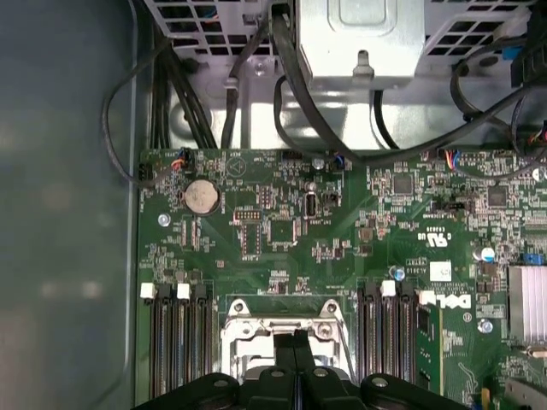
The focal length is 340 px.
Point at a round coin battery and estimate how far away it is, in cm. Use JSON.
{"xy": [201, 196], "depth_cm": 20.3}
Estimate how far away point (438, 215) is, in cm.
20.6
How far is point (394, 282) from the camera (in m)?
0.187
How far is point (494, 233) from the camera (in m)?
0.205
